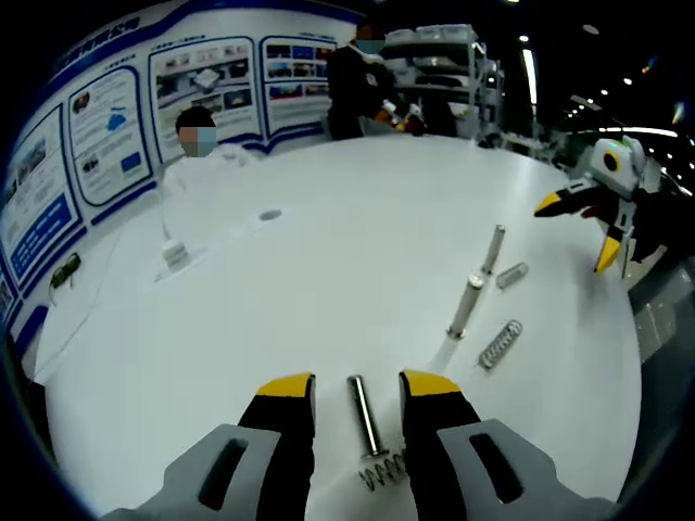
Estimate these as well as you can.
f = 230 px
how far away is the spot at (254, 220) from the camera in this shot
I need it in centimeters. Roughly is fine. roughly 35 cm
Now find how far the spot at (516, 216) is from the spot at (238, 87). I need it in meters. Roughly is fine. roughly 2.14 m
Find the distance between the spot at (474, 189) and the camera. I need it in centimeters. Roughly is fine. roughly 45 cm
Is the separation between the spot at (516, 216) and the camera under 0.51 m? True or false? true
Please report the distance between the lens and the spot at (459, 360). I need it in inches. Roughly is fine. roughly 6 in
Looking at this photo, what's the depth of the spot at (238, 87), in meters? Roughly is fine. roughly 1.33 m
